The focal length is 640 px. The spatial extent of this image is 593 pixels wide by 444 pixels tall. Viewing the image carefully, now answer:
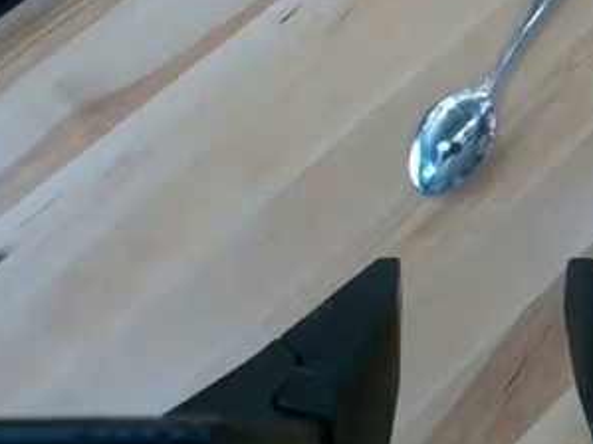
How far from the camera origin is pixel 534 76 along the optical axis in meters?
0.347

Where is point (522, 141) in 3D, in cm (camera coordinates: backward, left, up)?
(-34.1, -12.6, 4.5)

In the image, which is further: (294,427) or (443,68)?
(443,68)

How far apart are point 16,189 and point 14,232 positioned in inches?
0.93

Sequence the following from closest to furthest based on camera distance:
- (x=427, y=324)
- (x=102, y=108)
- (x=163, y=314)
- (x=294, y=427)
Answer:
(x=294, y=427) → (x=427, y=324) → (x=163, y=314) → (x=102, y=108)

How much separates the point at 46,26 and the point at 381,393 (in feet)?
1.216

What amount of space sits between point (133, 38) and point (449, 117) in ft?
0.608

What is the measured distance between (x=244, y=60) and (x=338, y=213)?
10.4 cm

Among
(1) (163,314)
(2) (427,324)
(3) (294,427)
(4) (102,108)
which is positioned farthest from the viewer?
(4) (102,108)

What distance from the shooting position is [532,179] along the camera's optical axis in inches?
13.28

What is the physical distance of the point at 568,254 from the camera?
1.075 feet

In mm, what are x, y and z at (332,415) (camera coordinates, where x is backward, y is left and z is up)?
(-60, -4, -17)

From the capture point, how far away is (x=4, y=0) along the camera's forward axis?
39.6 cm

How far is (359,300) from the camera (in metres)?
0.088

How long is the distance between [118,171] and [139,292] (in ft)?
0.220

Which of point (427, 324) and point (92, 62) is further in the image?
point (92, 62)

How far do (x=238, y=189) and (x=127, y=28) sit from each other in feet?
0.380

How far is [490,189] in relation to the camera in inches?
13.40

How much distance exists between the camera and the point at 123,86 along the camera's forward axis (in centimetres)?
38.3

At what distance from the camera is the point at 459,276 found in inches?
13.21

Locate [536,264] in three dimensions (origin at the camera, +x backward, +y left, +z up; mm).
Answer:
(-330, -128, -24)

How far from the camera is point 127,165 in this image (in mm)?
374

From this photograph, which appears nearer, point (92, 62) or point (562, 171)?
point (562, 171)
